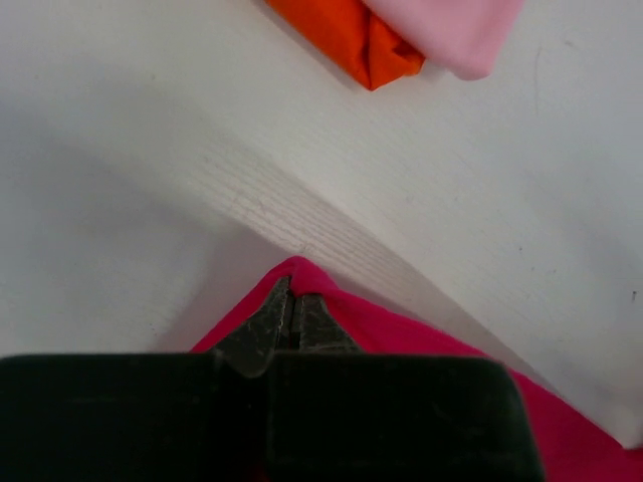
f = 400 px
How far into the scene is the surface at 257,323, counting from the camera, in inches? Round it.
Close to 4 in.
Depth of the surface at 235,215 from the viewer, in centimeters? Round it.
That's 20 cm.
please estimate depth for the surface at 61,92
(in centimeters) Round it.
Around 16 cm.
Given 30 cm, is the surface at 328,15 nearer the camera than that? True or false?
true
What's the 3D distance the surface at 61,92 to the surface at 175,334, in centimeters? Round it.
Estimated: 12 cm.
